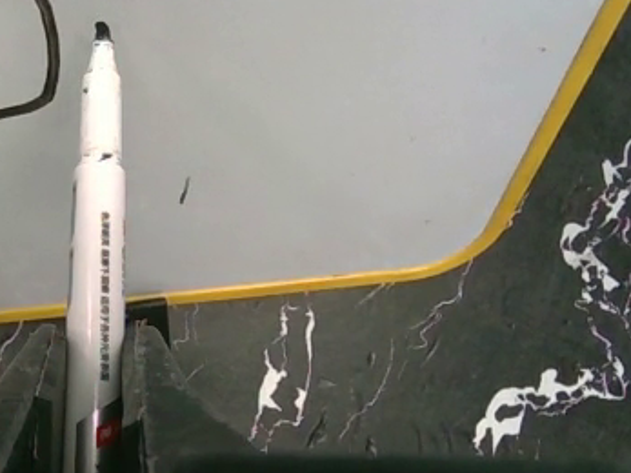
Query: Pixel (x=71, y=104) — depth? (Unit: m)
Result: 0.183 m.
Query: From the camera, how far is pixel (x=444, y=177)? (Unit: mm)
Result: 242 mm.
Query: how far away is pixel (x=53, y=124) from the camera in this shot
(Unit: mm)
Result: 186 mm.
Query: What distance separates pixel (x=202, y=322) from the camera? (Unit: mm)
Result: 290 mm.
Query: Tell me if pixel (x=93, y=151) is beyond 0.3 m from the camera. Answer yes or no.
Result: No.
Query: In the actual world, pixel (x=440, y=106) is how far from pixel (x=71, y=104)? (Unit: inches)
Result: 3.8 in.
